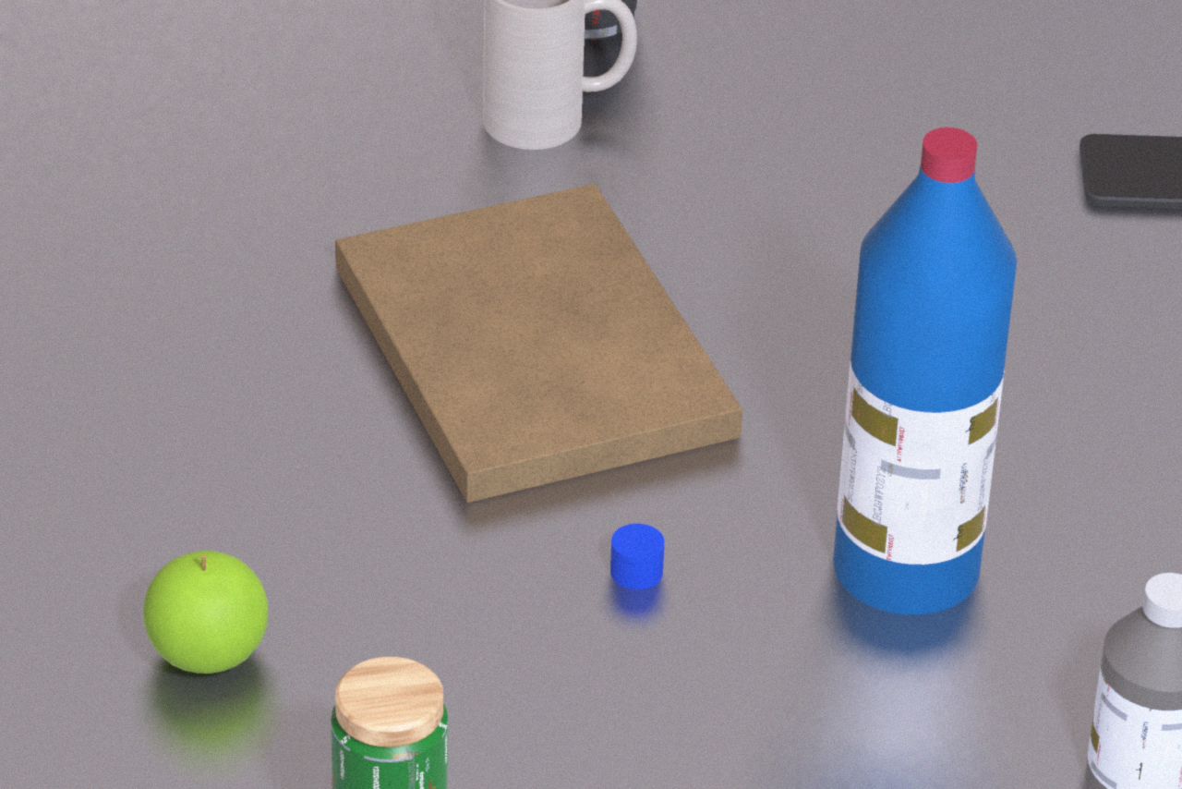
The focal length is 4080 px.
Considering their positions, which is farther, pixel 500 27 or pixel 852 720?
pixel 500 27

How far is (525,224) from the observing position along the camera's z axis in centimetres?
264.6

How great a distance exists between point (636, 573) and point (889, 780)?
0.689 ft

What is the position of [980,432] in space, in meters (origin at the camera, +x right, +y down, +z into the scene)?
(0.222, 0.022, 2.330)

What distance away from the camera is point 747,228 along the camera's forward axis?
8.819 ft

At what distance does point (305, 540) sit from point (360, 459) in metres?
0.081

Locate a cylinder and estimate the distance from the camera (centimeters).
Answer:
(637, 556), 240.0 centimeters

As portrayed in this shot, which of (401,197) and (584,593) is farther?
(401,197)

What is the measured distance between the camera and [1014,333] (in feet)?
8.564

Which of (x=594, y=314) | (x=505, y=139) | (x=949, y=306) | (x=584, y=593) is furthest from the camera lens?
(x=505, y=139)

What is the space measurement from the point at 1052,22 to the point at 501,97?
0.419 metres

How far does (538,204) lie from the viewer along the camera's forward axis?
2662mm

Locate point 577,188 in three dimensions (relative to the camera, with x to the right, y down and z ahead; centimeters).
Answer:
(-0.9, -13.5, 267.6)

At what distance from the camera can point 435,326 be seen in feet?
8.404

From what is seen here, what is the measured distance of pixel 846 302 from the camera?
2.630 meters

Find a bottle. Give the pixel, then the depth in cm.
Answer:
[924,388], 229.4 cm

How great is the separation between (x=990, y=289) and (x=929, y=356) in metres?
0.052

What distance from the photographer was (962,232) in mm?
2249

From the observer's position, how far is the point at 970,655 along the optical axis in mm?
2379
